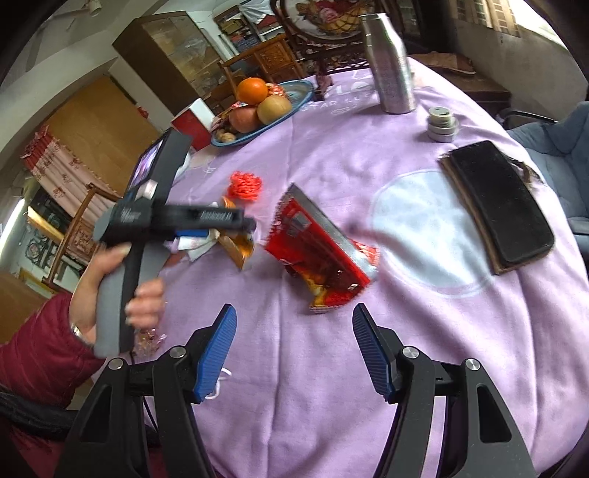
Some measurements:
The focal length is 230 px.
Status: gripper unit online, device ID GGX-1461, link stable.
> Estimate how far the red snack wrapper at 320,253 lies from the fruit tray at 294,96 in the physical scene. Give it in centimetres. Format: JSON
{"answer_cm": 52.3}
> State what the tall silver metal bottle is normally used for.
It is normally used for holding drinks.
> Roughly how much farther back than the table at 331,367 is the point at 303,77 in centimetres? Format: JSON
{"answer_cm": 77.9}
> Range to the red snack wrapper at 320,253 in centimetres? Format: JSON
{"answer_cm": 20.5}
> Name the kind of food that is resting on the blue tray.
Fruit.
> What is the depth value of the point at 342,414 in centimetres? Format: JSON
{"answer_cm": 15.3}
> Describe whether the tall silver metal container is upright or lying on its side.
Standing upright.
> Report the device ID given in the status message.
The device ID is GGX-1461.
